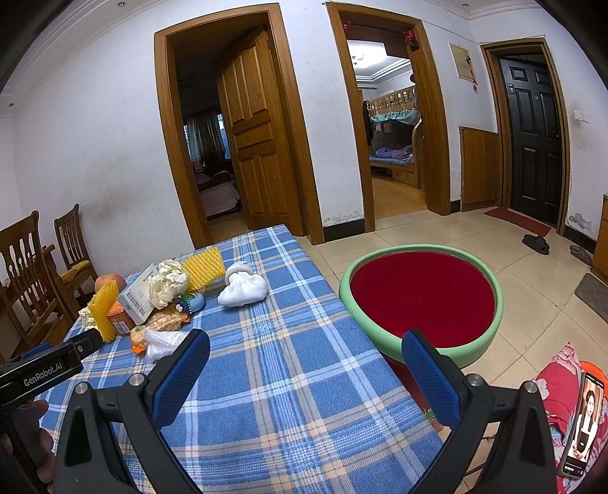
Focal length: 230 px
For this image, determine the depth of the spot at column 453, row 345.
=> 37.2 centimetres
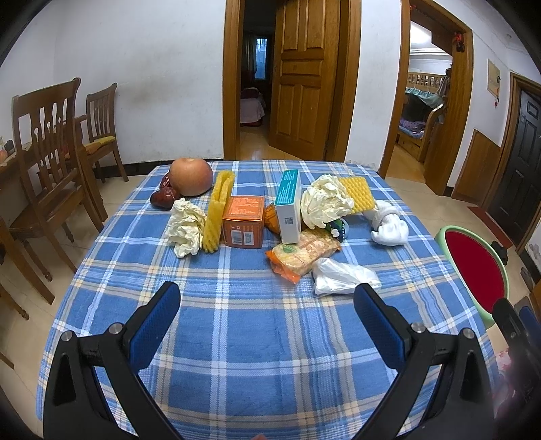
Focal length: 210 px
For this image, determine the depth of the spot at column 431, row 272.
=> 21.8 centimetres
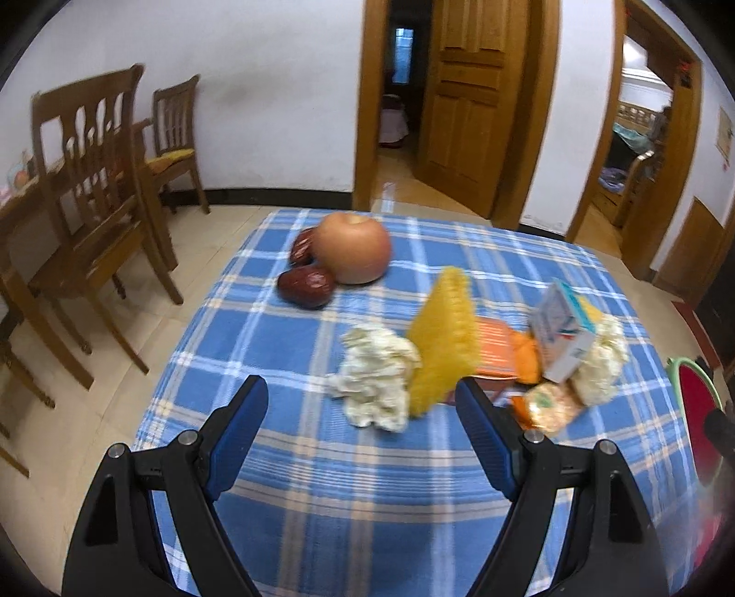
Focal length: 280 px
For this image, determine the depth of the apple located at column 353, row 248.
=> 23.9 centimetres
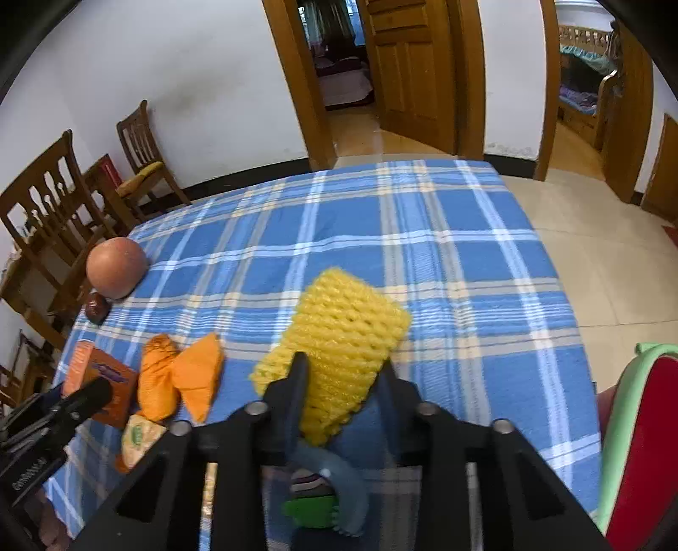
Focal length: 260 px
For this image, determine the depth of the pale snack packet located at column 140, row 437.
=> 10.1 centimetres
